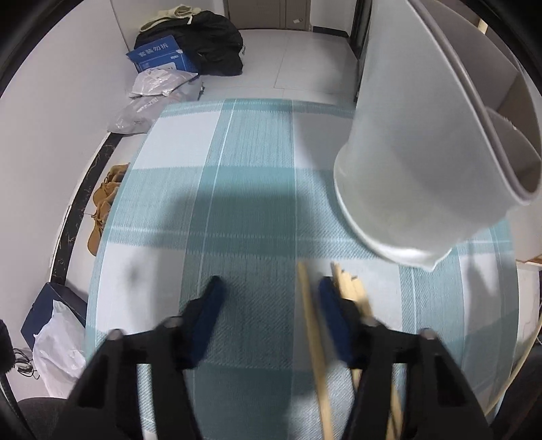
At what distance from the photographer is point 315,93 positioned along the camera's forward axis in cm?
83.6

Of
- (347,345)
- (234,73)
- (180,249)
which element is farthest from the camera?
(234,73)

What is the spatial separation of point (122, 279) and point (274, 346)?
0.114 metres

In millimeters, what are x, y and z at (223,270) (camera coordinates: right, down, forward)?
(-29, 25, 126)

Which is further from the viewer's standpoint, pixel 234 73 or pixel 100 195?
pixel 234 73

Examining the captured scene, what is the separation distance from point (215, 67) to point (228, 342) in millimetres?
1233

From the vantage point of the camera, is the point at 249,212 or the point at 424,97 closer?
the point at 424,97

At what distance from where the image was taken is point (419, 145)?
0.054 metres

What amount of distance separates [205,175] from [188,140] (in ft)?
0.159

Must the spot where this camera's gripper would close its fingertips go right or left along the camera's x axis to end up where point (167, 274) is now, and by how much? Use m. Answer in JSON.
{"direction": "left", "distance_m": 0.068}

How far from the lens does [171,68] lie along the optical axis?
2.360 ft

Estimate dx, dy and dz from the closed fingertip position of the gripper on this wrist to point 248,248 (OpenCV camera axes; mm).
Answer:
(-14, -24, 1)

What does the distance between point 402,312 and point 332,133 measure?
15.8 cm

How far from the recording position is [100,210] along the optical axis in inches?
20.25

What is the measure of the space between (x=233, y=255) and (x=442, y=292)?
159 mm

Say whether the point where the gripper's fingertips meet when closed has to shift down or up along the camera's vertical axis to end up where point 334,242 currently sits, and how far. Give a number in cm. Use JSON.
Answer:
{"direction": "up", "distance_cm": 2.7}

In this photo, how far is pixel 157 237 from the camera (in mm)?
134

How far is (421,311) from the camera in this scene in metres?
0.111

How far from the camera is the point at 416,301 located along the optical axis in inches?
4.52

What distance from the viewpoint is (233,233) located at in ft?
0.443

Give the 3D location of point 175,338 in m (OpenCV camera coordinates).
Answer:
(-0.038, 0.043, 0.070)

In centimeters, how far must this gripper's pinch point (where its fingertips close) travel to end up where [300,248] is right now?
3.0

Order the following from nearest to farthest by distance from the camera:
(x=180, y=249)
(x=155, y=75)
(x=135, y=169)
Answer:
(x=180, y=249) → (x=135, y=169) → (x=155, y=75)

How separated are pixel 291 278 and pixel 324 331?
3.9cm

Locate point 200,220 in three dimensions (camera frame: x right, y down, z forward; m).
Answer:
(-0.048, -0.007, 0.139)

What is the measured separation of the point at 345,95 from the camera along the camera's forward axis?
836 mm

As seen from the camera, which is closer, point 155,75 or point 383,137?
point 383,137
